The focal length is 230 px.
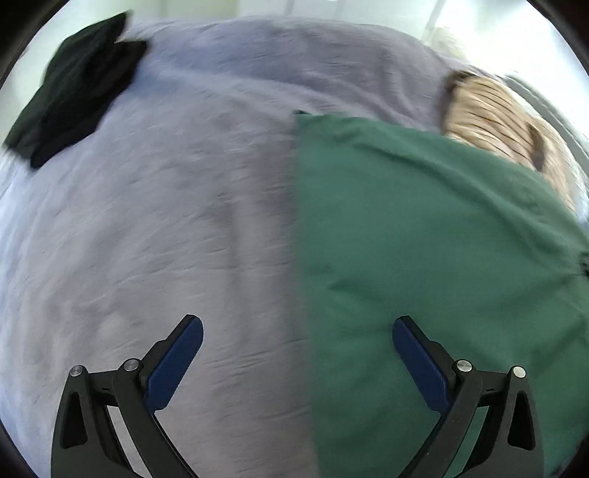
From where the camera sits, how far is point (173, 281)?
132 millimetres

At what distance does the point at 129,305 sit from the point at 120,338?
25 mm

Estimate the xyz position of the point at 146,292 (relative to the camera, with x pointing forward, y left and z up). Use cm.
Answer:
(12.5, 9.7, -2.8)

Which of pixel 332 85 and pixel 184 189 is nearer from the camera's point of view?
pixel 184 189

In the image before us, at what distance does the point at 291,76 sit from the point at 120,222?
0.908ft

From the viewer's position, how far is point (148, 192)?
156 millimetres

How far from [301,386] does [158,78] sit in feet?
1.264

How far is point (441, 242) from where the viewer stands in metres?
0.128

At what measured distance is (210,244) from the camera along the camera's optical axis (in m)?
0.150

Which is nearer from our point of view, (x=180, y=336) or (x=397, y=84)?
(x=180, y=336)

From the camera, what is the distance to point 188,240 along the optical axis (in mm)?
148

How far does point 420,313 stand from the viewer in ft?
0.387

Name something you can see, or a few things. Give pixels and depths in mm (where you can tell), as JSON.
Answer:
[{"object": "pale lilac plush bedspread", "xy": [166, 228], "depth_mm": 148}, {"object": "large green cotton garment", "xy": [423, 239], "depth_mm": 129}, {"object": "black crumpled garment", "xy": [74, 99]}]

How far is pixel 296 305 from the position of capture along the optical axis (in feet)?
0.497

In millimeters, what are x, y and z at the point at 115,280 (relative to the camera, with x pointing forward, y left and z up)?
(120, 124, -22)

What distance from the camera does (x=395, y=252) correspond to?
0.424 ft

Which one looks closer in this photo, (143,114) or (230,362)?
(230,362)
